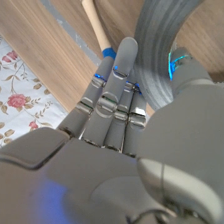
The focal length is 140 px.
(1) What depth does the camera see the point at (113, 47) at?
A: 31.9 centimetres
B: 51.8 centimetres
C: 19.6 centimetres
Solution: C: 19.6 centimetres
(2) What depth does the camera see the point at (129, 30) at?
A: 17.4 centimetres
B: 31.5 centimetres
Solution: A: 17.4 centimetres
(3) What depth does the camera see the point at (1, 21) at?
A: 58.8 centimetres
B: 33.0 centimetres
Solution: B: 33.0 centimetres
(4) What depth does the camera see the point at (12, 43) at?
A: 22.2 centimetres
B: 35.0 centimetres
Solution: B: 35.0 centimetres
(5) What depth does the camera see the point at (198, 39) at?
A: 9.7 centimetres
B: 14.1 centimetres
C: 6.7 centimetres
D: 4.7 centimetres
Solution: B: 14.1 centimetres
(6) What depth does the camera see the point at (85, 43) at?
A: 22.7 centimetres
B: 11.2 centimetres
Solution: A: 22.7 centimetres
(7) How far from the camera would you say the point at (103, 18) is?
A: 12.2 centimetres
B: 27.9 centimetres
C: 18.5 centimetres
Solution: C: 18.5 centimetres
